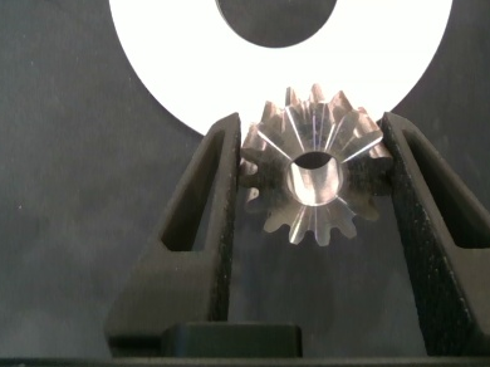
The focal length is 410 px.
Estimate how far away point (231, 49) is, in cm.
17.0
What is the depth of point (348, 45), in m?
0.165
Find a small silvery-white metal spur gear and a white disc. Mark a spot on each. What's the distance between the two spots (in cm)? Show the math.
Small silvery-white metal spur gear: pixel (329, 176), depth ≈ 11.4 cm
White disc: pixel (211, 76), depth ≈ 17.3 cm
Difference in the image plane ≈ 5.6 cm
Depth difference = 17.3 - 11.4 = 5.9 cm
Distance = √(difference in the image plane² + depth difference²) = √(5.6² + 5.9²) = 8.1 cm
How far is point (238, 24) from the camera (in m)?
0.170
